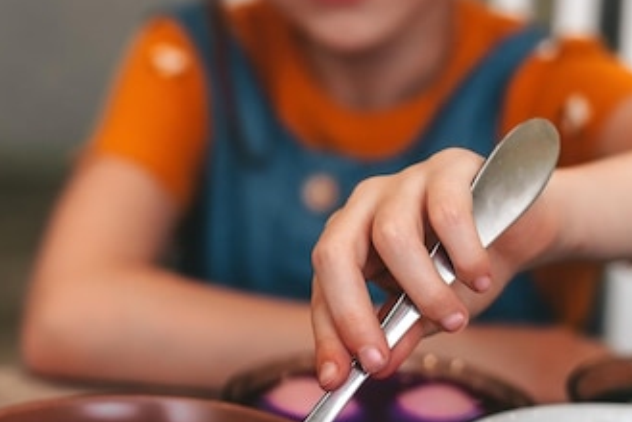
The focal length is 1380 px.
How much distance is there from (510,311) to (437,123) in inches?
6.8

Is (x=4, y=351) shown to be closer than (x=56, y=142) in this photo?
Yes

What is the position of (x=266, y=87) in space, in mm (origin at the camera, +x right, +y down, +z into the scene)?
(-45, -112, 1253)

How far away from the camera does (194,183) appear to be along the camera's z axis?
4.08 ft

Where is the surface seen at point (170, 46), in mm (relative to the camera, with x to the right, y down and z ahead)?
(-133, -150, 1260)

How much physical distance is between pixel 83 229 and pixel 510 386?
498 millimetres

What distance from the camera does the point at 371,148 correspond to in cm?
121

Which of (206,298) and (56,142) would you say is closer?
(206,298)

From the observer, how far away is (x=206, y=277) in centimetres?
127

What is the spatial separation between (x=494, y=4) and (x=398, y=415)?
0.87 meters

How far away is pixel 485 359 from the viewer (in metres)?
0.89

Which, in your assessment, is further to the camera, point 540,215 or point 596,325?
point 596,325

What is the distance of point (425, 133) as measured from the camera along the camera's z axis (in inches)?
47.3

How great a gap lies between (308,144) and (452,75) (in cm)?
14

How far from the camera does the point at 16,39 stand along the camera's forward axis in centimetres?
348

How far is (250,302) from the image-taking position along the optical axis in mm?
957

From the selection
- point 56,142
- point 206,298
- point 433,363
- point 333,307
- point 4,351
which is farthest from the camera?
point 56,142

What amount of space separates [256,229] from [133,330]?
294 millimetres

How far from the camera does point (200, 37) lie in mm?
1262

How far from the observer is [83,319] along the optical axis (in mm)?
927

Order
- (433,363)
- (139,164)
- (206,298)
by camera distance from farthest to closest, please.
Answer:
(139,164)
(206,298)
(433,363)

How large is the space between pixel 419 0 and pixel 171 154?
0.25m

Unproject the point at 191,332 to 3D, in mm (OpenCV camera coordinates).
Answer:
(-84, 82, 927)
